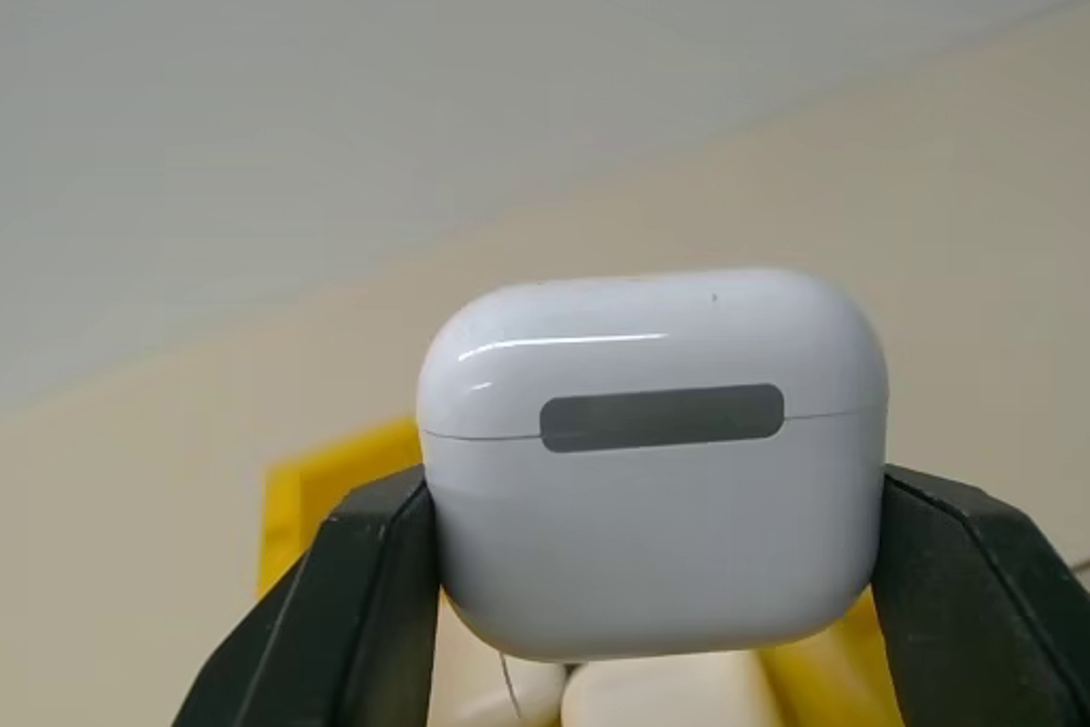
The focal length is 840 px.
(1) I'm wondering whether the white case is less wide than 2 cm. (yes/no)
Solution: no
